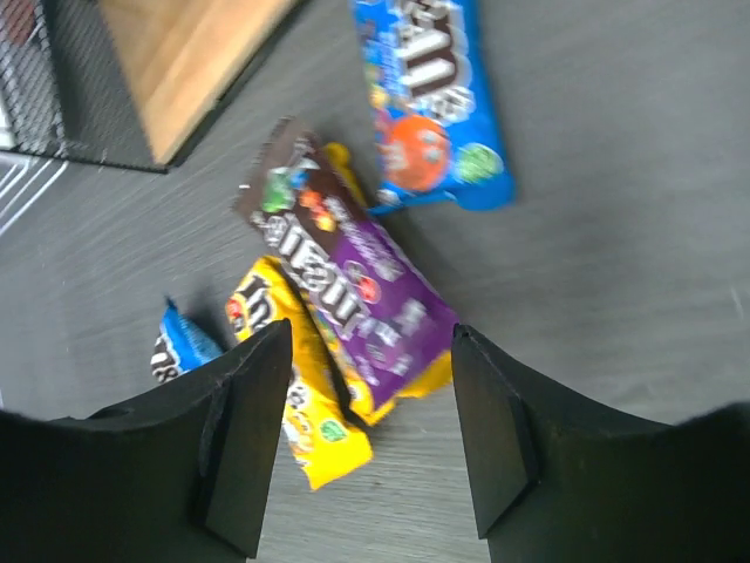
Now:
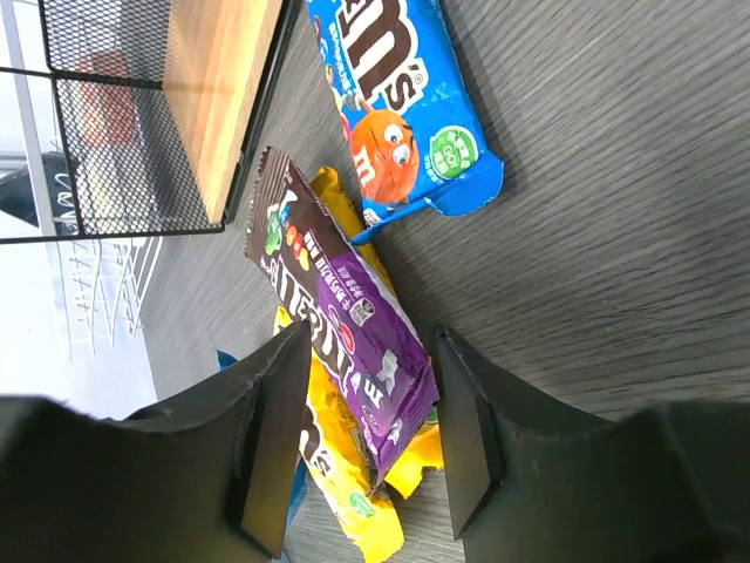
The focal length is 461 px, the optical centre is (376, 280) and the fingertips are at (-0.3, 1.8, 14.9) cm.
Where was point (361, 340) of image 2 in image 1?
[386, 290]
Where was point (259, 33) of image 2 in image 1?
[276, 1]
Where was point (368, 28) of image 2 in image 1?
[424, 50]
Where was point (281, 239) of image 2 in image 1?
[292, 200]
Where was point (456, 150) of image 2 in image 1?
[479, 162]
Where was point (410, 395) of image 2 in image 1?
[430, 336]
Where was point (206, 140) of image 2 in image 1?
[169, 79]
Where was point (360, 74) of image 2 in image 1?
[407, 82]
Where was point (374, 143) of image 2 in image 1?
[410, 141]
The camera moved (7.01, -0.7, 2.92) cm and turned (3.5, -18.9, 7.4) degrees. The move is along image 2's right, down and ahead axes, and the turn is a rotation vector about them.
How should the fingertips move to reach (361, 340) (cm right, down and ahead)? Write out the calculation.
In image 1: (386, 290)
Lens distortion: small
Corrected for the turn = (386, 290) rotated by (-3.5, 18.9, -7.4) degrees = (548, 308)
Disparity in x = 548 − 361 = 187 px
Pixels from centre = 548 − 376 = 172 px
Depth = (focal length × move right − pixels from centre × move ahead) ÷ disparity = (461 × 7.01 − 172 × 2.92) ÷ 187 = (3231.61 − 502.24) ÷ 187 = 2729.37 ÷ 187 = 14.6 cm
Right of the camera = (x − centre x) × depth ÷ focal length = (361 − 376) × 14.6 ÷ 461 = -0.5 cm
Down from the camera = (y − centre y) × depth ÷ focal length = (340 − 280) × 14.6 ÷ 461 = 1.9 cm
Offset = (right, down, depth) − fingertips = (-0.5, 1.9, 14.6) − (-0.3, 1.8, 14.9) = (-0.2, 0.1, -0.3) cm
Between the fingers? yes
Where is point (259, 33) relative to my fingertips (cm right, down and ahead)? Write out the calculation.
In image 1: (276, 1)
Lens distortion: small
Corrected for the turn = (276, 1) rotated by (-3.5, 18.9, -7.4) degrees = (399, 50)
Disparity in x = 399 − 259 = 140 px
Pixels from centre = 399 − 376 = 23 px
Depth = (focal length × move right − pixels from centre × move ahead) ÷ disparity = (461 × 7.01 − 23 × 2.92) ÷ 140 = (3231.61 − 67.16) ÷ 140 = 3164.45 ÷ 140 = 22.6 cm
Right of the camera ≈ -5.8 cm
Down from the camera ≈ -12.3 cm
Offset = (right, down, depth) − fingertips = (-5.8, -12.3, 22.6) − (-0.3, 1.8, 14.9) = (-5.5, -14.1, 7.7) cm
Between the fingers? no
